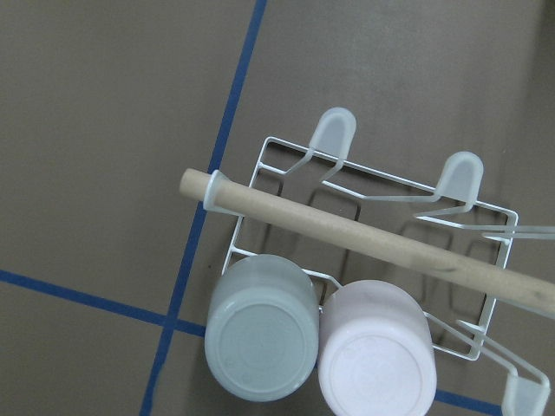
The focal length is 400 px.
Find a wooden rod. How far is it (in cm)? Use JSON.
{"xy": [534, 294], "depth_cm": 17.9}
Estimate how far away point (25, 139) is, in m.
0.371
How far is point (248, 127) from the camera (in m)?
0.366
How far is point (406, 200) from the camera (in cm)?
35.7
